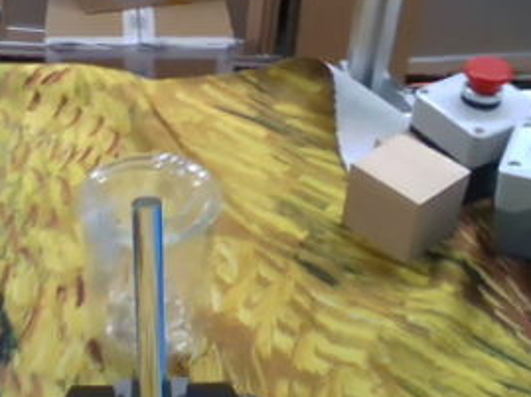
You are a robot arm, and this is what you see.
teleop here, will the wooden block located at column 407, row 184 fit between the pads at 2 inches open? no
